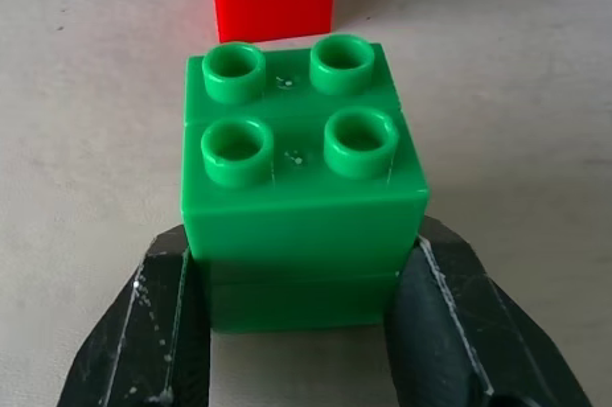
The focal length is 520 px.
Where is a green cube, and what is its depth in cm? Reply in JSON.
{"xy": [304, 186], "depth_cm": 7.3}
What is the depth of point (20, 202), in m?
0.118
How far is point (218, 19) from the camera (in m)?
0.139
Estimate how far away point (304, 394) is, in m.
0.088
